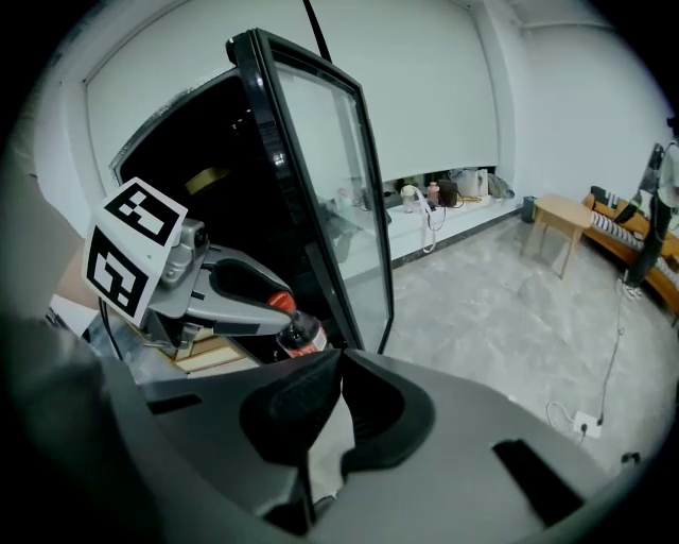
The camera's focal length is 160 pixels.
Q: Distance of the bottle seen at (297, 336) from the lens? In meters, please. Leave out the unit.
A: 0.174
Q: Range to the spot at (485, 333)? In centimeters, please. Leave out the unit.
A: 67.9
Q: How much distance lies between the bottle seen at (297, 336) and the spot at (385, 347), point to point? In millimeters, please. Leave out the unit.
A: 779
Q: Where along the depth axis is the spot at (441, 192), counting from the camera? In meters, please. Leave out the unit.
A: 1.076
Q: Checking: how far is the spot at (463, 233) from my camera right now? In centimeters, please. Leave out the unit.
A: 133.5
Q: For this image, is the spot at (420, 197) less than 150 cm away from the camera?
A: yes
